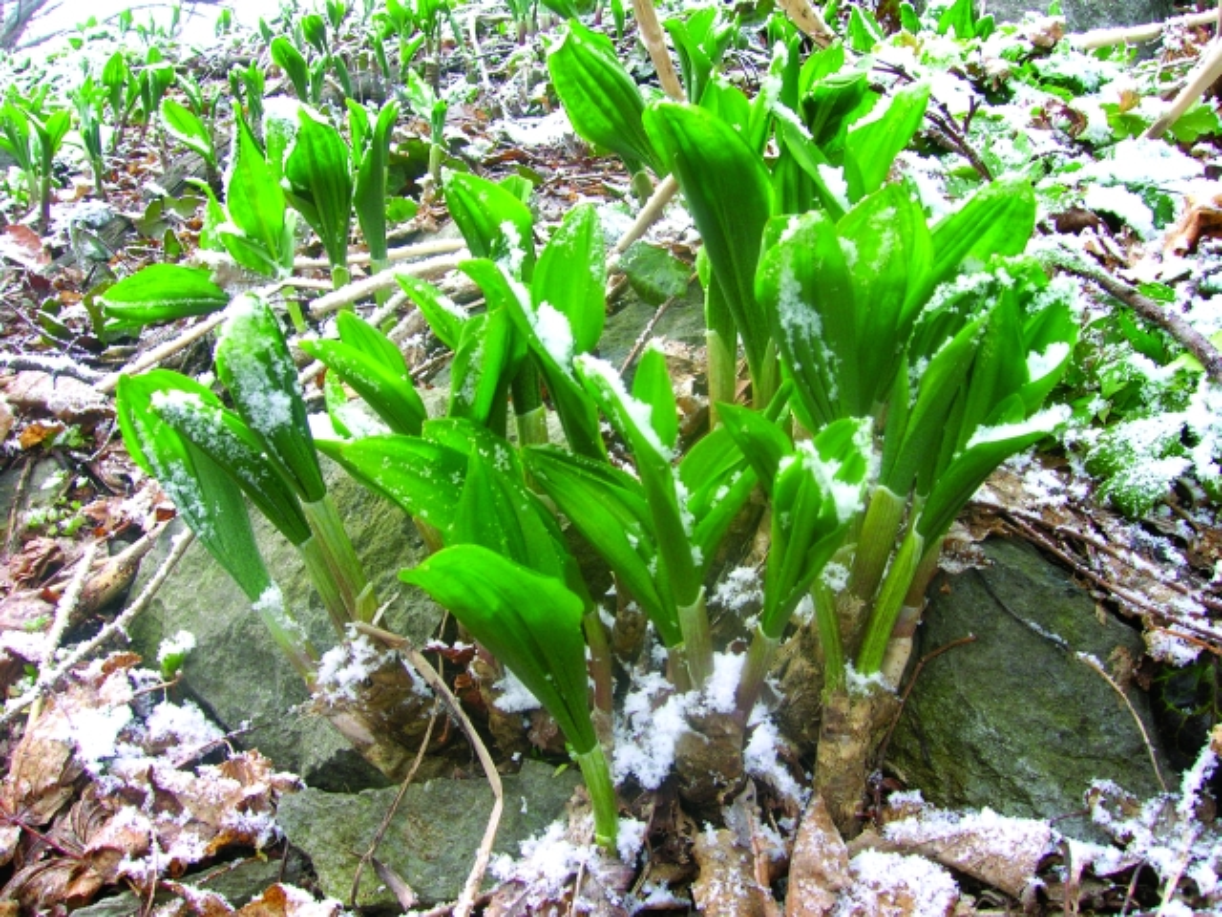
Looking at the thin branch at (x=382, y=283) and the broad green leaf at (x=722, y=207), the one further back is the thin branch.
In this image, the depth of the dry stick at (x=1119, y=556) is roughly 0.798 m.
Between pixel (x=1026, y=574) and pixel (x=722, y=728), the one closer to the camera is pixel (x=722, y=728).
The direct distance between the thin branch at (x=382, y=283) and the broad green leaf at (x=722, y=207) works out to 0.364 m.
